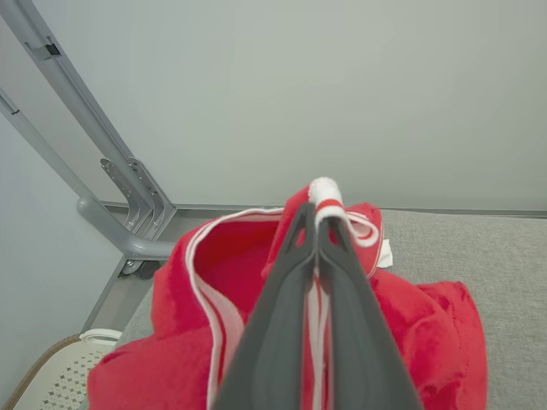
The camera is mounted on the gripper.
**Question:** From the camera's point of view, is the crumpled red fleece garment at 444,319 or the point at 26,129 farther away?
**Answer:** The point at 26,129

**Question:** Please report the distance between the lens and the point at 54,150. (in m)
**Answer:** 0.494 m

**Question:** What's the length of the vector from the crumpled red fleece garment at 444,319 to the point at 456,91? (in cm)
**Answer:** 39.0 cm

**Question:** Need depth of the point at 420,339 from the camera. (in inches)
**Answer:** 5.1 in

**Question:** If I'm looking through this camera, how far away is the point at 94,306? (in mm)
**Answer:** 556 mm

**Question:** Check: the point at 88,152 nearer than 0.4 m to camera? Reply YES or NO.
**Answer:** NO

